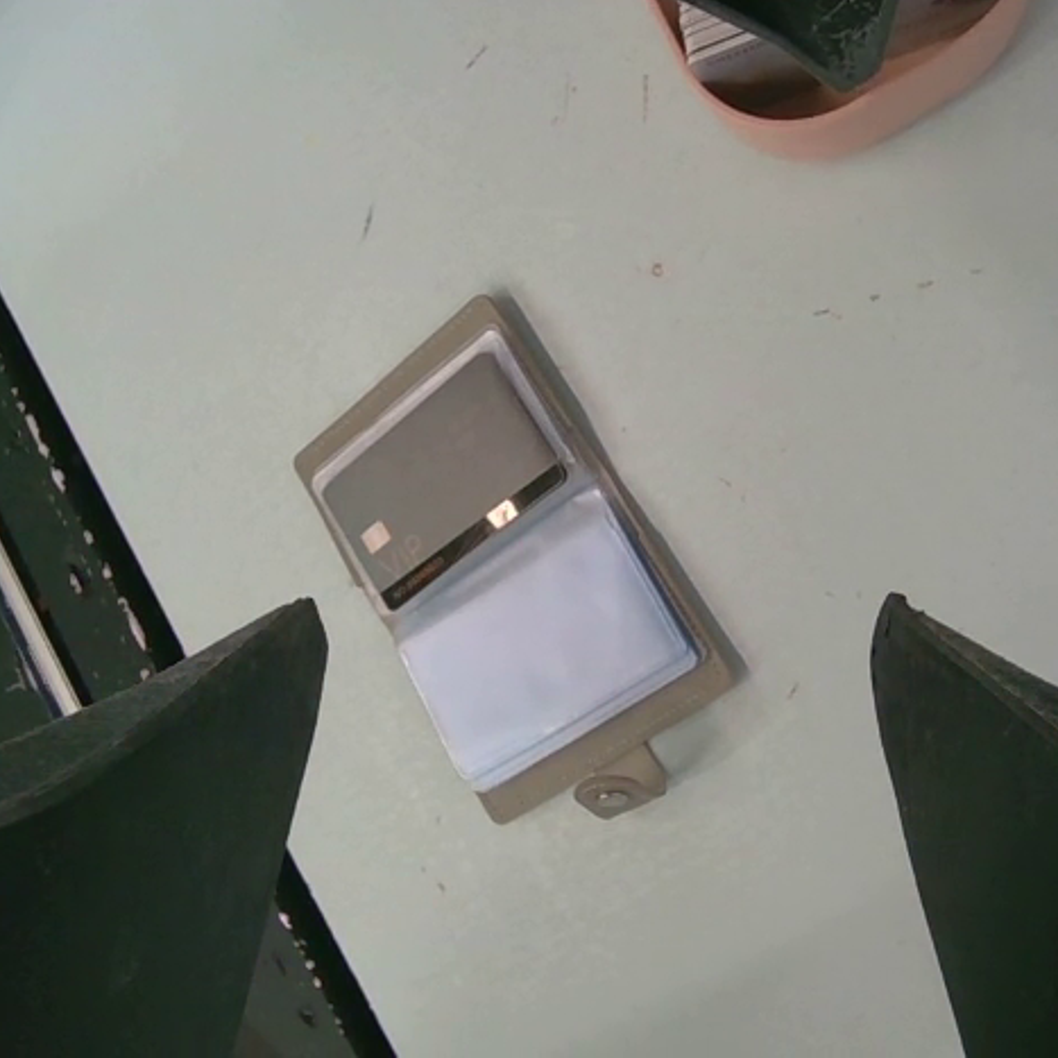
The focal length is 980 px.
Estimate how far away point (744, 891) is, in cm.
32.1
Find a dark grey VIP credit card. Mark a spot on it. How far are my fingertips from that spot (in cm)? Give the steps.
Where the fingertips would meet: pixel (593, 625), depth ≈ 14.9 cm
Dark grey VIP credit card: pixel (458, 467), depth ≈ 33.9 cm
Ahead = object depth − fingertip depth = 33.9 − 14.9 = 19.0 cm
Right of the fingertips ≈ -4.9 cm
Down from the fingertips ≈ -3.3 cm
Distance = √(ahead² + right² + down²) = √(19.0² + (-4.9)² + (-3.3)²) = 19.9 cm
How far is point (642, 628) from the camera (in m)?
0.32
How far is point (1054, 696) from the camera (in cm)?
10.4
